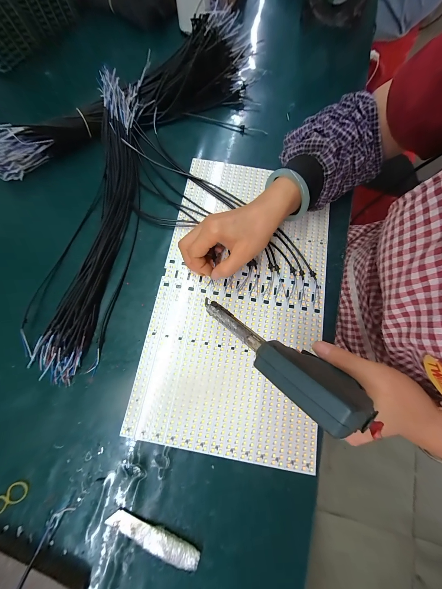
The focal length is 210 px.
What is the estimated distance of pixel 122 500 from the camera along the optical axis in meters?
0.23

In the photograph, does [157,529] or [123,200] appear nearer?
[157,529]

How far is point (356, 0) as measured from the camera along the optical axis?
1.349 ft

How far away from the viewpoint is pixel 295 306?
294mm

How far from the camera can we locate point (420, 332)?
0.18 metres

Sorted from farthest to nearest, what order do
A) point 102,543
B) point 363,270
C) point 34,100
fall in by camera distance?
point 34,100 > point 363,270 > point 102,543

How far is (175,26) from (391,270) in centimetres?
64.9

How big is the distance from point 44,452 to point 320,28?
2.860 ft

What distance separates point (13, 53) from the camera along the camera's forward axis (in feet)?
1.30

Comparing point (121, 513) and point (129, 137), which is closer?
point (121, 513)

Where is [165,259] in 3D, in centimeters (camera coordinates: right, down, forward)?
(-8.3, -5.3, 31.3)

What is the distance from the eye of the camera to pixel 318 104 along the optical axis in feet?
1.84

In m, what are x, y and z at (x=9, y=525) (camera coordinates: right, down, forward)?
(-0.235, 0.256, 0.231)

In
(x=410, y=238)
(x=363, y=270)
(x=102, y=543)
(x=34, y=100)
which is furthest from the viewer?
(x=34, y=100)

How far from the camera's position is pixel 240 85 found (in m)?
0.38

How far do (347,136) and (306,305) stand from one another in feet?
0.72

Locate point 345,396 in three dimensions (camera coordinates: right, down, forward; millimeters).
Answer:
(90, 74, 151)

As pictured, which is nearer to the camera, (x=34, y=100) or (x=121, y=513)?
(x=121, y=513)

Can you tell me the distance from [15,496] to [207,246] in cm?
35.9

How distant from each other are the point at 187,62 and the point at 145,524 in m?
0.64

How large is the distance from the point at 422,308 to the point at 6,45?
2.512 ft

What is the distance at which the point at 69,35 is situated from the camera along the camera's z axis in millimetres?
447

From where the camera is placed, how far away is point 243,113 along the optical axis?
1.239 ft
